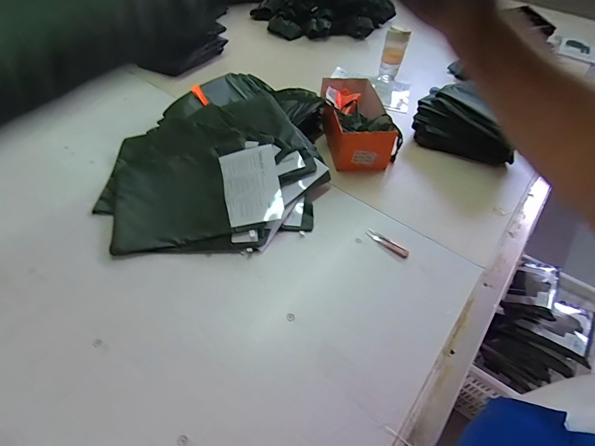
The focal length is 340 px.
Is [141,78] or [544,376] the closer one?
[141,78]

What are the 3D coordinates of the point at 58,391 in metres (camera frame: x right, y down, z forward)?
(-0.371, 0.262, 0.530)

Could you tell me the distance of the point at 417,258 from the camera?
759 millimetres

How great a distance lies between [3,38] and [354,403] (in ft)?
4.445

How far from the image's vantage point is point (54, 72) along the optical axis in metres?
1.136

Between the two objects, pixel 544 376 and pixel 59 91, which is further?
pixel 544 376

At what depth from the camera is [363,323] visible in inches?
25.45

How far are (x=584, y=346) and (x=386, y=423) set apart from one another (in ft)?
3.838

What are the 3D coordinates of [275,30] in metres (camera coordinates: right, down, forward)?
(-0.100, -0.895, 1.586)

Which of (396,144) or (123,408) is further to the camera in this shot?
(396,144)

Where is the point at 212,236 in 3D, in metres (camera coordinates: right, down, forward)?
(-0.181, 0.029, 0.724)

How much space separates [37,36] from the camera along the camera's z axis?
106.7 cm

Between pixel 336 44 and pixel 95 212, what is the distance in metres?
1.354

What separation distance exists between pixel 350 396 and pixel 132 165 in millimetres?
733

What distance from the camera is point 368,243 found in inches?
30.65

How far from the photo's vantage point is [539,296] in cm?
126.1

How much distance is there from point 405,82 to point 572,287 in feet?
3.647

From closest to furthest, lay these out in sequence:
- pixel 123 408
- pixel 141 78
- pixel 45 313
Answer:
pixel 123 408, pixel 45 313, pixel 141 78

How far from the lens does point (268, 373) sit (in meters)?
0.568

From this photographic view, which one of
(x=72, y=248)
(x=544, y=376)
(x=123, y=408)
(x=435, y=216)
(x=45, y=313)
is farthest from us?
(x=544, y=376)

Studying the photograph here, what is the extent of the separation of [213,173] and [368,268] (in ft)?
1.380

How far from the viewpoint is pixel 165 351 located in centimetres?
57.3

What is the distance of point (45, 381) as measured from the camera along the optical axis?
54.0 cm
